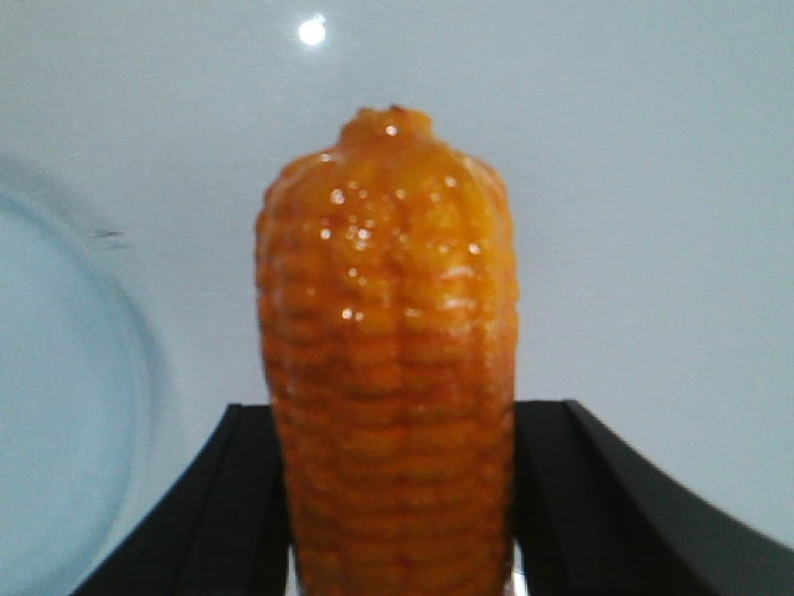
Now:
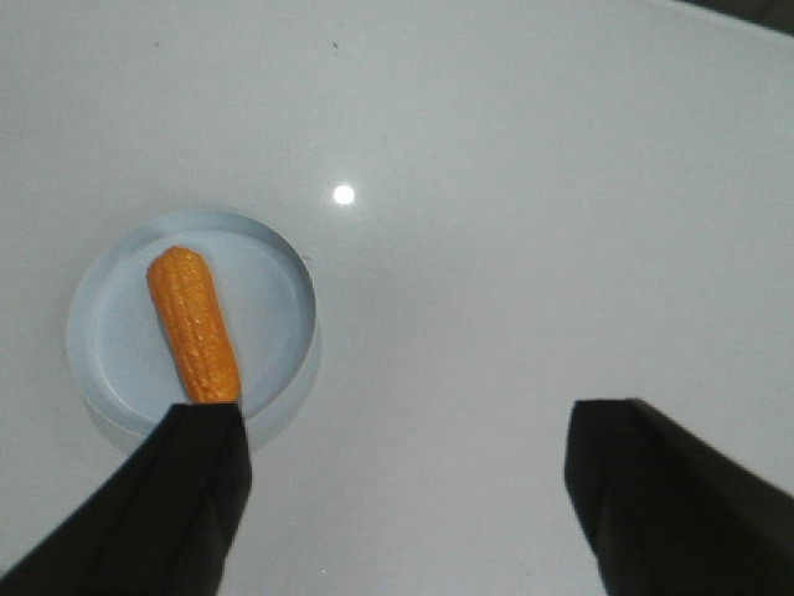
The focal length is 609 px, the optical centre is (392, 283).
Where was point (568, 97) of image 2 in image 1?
out of view
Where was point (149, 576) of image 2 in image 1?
on the gripper
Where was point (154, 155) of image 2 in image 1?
out of view
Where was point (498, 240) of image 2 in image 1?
[514, 127]
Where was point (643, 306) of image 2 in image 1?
out of view
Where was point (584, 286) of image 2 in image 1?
[704, 205]
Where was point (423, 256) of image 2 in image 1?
hidden
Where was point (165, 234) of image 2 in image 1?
out of view
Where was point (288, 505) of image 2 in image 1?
out of view
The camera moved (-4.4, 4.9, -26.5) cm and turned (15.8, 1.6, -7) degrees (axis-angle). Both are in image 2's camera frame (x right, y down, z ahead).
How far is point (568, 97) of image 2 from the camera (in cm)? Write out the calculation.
In image 1: out of view, so can't triangulate
Depth by eye ≈ 57.3 cm
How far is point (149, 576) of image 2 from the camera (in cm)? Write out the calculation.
In image 1: it moves with the camera, so can't triangulate
Depth by eye ≈ 7.2 cm
